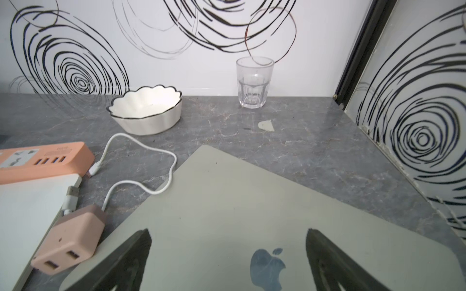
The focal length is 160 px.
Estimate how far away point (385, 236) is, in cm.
16.6
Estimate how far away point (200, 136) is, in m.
0.32
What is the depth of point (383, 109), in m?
0.34
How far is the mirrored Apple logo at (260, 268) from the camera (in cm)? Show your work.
Physical size ≈ 2.6 cm
Edge pixels: (250, 267), (279, 272)
Apparent size = sqrt((279 - 250)^2 + (272 - 267)^2) = 29 px
Distance from the camera = focal length * physical size / apparent size = 160 * 2.6 / 29 = 14.3 cm
